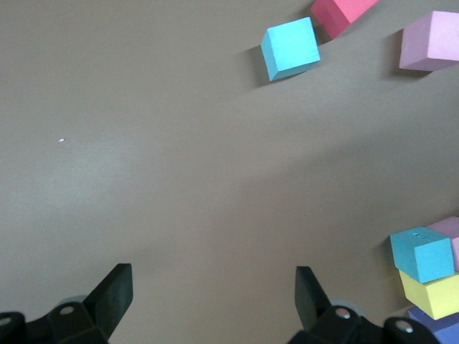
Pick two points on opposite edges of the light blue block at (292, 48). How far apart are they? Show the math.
True span ~ 7.6 cm
Endpoints: (264, 56), (315, 42)
Apparent span = sqrt((315 - 264)**2 + (56 - 42)**2) = 53 px
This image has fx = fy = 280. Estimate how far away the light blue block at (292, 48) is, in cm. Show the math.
Depth = focal length * true span / apparent span = 280 * 7.6 / 53 = 40.2 cm
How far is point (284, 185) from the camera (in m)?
0.458
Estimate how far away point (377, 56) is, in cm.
44.5
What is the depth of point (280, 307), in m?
0.482
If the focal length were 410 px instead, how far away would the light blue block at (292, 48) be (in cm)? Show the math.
Depth = focal length * true span / apparent span = 410 * 7.6 / 53 = 58.8 cm
